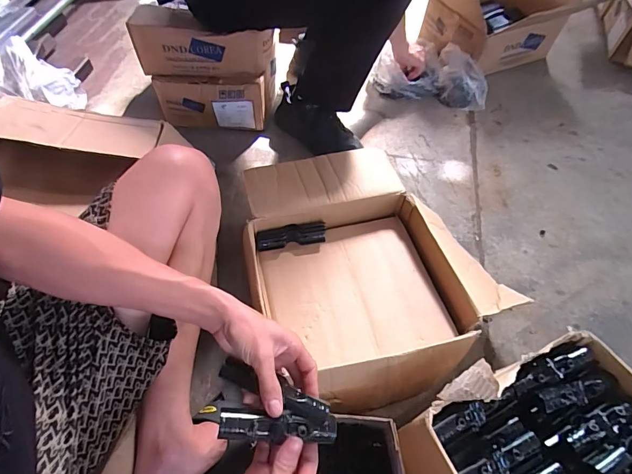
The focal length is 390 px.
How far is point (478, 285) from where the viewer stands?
0.67 m

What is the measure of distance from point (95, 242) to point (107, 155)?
10.40 inches

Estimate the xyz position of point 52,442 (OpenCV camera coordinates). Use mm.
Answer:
(-266, 207, 371)

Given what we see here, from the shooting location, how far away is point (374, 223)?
777 mm

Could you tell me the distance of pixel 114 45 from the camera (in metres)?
1.21

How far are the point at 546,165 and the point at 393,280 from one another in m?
0.59

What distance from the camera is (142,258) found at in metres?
0.41

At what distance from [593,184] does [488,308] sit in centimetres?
57.7

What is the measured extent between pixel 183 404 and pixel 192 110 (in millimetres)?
720

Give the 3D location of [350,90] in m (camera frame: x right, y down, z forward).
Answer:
(0.078, -0.340, 0.900)

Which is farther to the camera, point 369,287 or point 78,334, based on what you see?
point 369,287

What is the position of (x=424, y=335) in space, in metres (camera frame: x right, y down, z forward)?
(0.174, 0.159, 0.641)

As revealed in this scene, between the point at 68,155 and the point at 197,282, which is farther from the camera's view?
the point at 68,155

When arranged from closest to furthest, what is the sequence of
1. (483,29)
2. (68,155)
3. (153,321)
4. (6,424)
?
1. (6,424)
2. (153,321)
3. (68,155)
4. (483,29)

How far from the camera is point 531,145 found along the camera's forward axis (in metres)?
1.04

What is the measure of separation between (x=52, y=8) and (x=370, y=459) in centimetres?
162.1

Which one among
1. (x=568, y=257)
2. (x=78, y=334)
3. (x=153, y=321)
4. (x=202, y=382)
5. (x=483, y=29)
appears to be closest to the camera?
(x=78, y=334)

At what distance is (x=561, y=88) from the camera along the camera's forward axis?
3.973ft

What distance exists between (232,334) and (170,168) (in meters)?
0.22

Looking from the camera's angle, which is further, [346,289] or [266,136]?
[266,136]

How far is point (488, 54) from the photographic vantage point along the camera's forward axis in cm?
114.2

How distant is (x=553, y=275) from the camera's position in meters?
0.82

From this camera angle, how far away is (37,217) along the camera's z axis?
14.25 inches
